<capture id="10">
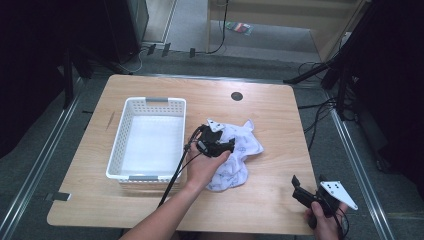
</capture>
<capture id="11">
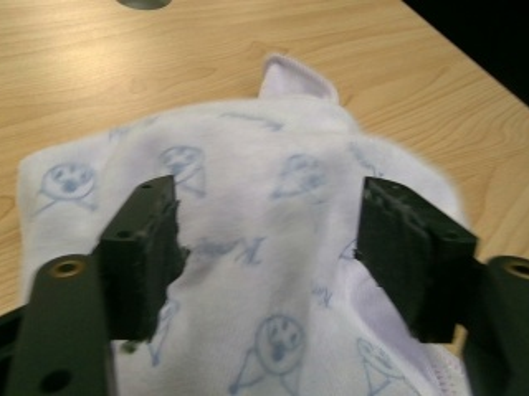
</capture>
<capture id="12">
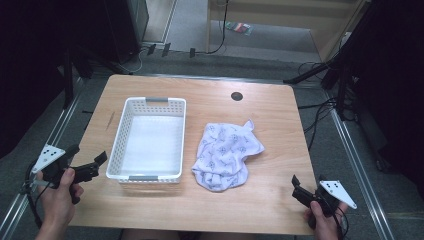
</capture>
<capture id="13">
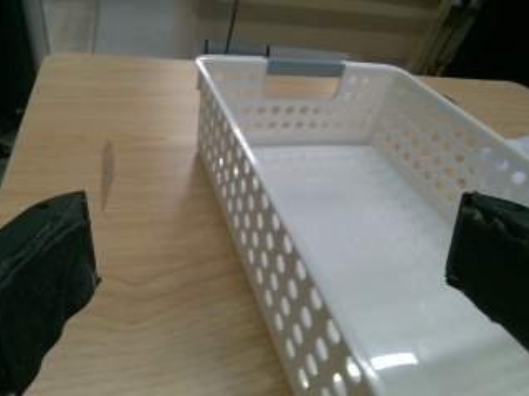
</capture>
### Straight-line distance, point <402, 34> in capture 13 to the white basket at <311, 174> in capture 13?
approx. 1743mm

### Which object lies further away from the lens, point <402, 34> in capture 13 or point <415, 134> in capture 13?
point <402, 34> in capture 13

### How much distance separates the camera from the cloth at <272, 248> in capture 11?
approx. 112mm

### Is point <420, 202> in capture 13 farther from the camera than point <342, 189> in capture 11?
yes

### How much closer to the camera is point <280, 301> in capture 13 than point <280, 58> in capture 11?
45mm

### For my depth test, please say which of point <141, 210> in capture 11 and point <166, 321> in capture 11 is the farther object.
point <166, 321> in capture 11

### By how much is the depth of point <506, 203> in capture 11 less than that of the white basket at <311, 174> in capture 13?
80mm

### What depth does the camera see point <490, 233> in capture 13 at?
approx. 80mm

